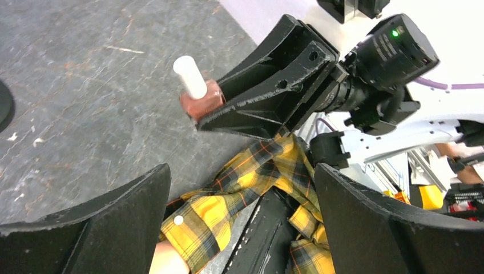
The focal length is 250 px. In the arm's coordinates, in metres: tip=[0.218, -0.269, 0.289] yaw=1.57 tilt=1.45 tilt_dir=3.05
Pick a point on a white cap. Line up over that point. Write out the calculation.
White cap: pixel (185, 68)
Spot straight below the gripper: (130, 234)
Offset right in the image ≈ -0.041 m (measured parallel to the ground, though from here the point appears right of the landing spot)
Offset up in the image ≈ 0.067 m
Image right, in the arm's axes = (cos(yaw), sin(yaw)) = (cos(1.57), sin(1.57)) = (0.001, 1.000)
Image up, in the arm's axes = (-sin(yaw), cos(yaw)) = (-1.000, 0.001)
Move = offset right * image right + offset up * image up = -0.041 * (0.001, 1.000) + 0.067 * (-1.000, 0.001) = (-0.067, -0.041) m
New position = tip + move = (0.218, -0.269) + (-0.067, -0.041) = (0.151, -0.310) m
Length of the move = sqrt((-0.067)^2 + (-0.041)^2) = 0.079 m
Lined up before moving (within 0.02 m)? 0.079 >= 0.02, so no
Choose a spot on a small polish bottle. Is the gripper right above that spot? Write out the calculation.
Small polish bottle: pixel (202, 98)
Spot straight below the gripper: (130, 234)
Offset right in the image ≈ -0.018 m (measured parallel to the ground, though from here the point appears right of the landing spot)
Offset up in the image ≈ 0.065 m
Image right, in the arm's axes = (cos(yaw), sin(yaw)) = (cos(1.57), sin(1.57)) = (0.001, 1.000)
Image up, in the arm's axes = (-sin(yaw), cos(yaw)) = (-1.000, 0.001)
Move = offset right * image right + offset up * image up = -0.018 * (0.001, 1.000) + 0.065 * (-1.000, 0.001) = (-0.065, -0.018) m
New position = tip + move = (0.218, -0.269) + (-0.065, -0.018) = (0.153, -0.287) m
Length of the move = sqrt((-0.065)^2 + (-0.018)^2) = 0.067 m
Lined up (within 0.02 m)? 0.067 >= 0.02, so no
